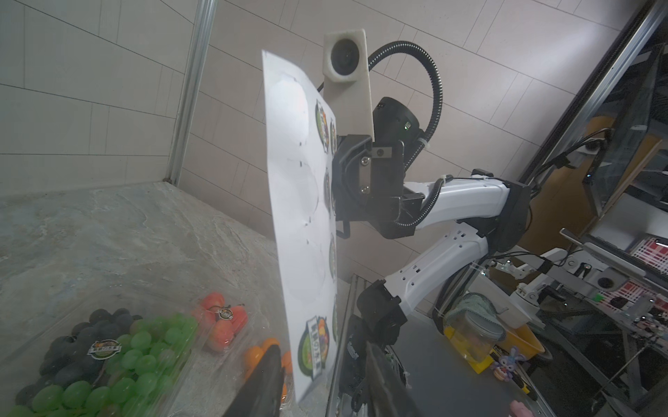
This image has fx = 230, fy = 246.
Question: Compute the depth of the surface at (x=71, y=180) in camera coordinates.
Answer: I'd say 54.9 cm.

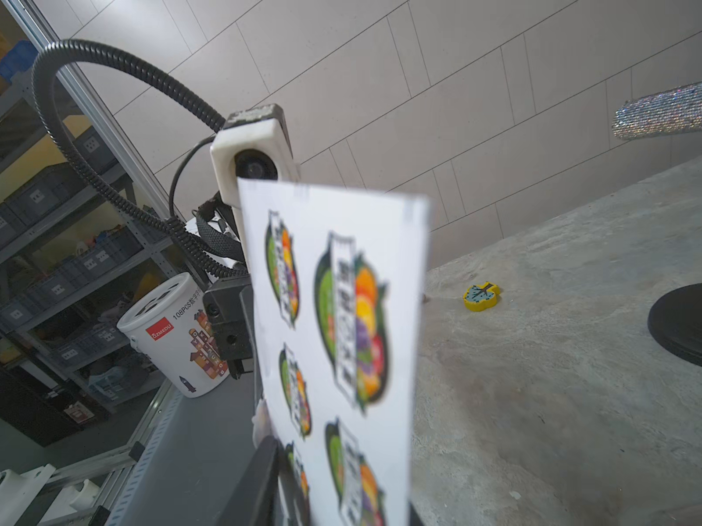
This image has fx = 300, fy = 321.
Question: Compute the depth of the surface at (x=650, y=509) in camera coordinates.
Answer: I'd say 26.2 cm.

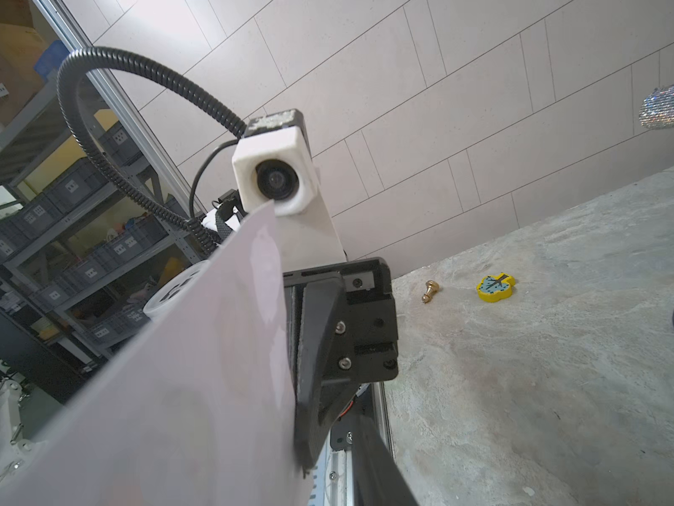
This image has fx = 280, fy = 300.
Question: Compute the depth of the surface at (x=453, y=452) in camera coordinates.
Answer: I'd say 33.5 cm.

